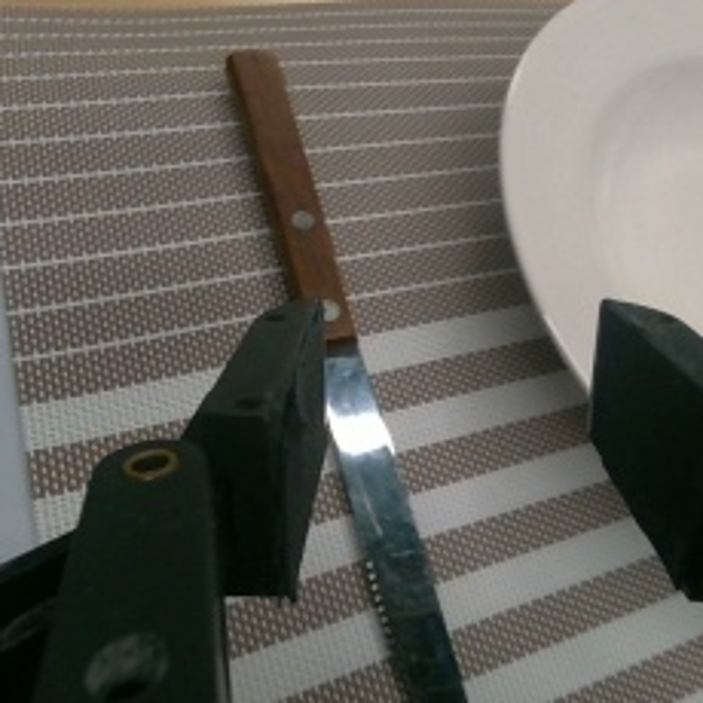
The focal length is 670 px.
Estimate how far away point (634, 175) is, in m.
0.222
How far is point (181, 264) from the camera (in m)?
0.182
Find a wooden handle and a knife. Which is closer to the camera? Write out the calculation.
Wooden handle: at (258, 77), depth ≈ 20.1 cm
Knife: at (401, 579), depth ≈ 16.1 cm
Depths: 16.1 < 20.1
Closer to the camera: knife
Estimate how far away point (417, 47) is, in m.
0.242
